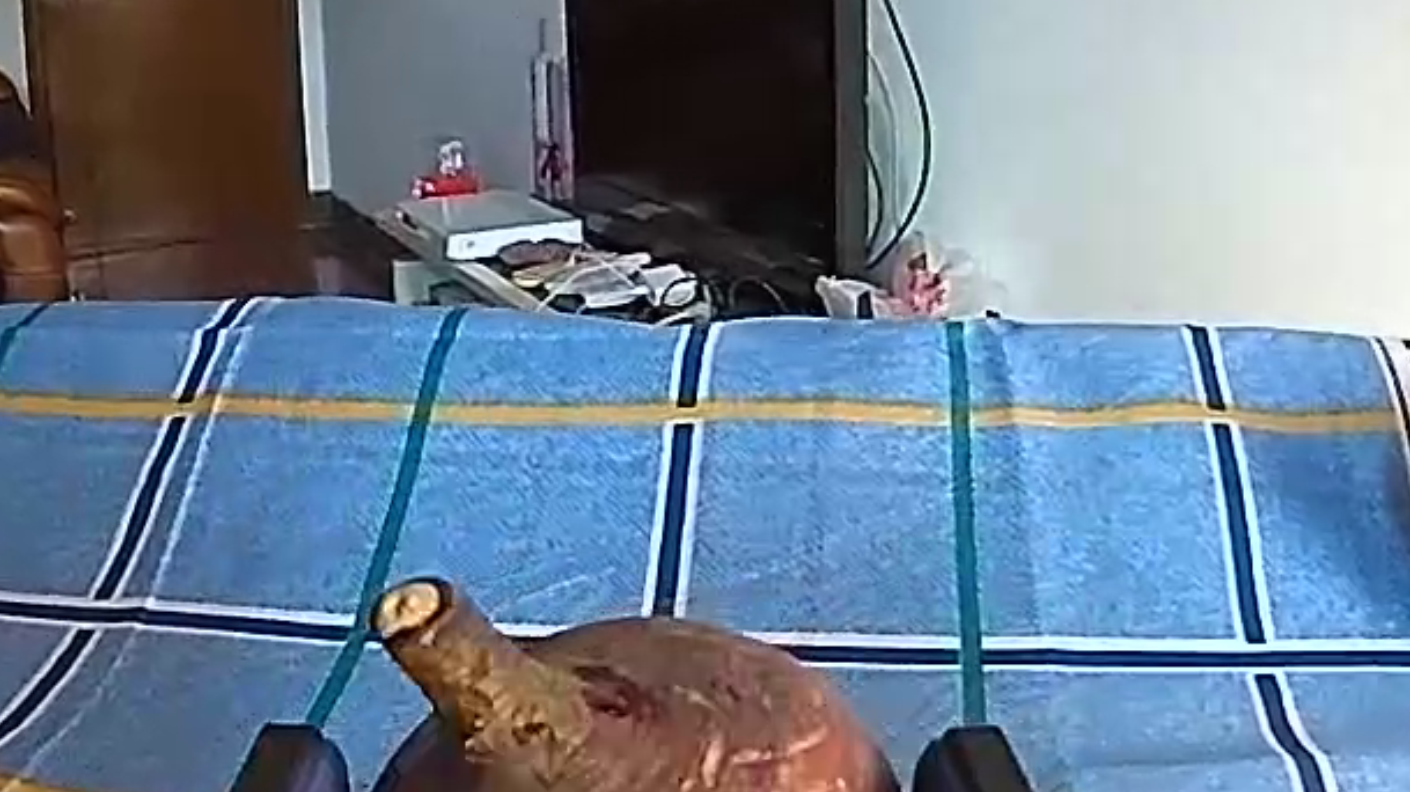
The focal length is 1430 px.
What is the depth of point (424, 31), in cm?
347.5
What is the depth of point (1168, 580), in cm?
35.5
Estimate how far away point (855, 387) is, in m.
0.406
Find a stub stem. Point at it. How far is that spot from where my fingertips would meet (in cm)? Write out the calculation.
Where the fingertips would meet: pixel (632, 783), depth: about 12.9 cm
Stub stem: pixel (498, 688), depth: about 10.5 cm
Ahead = object depth - fingertip depth = 10.5 - 12.9 = -2.4 cm
Right of the fingertips: about -1.0 cm
Down from the fingertips: about -1.4 cm
Distance = sqrt(ahead^2 + right^2 + down^2) = sqrt((-2.4)^2 + (-1.0)^2 + (-1.4)^2) = 3.0 cm
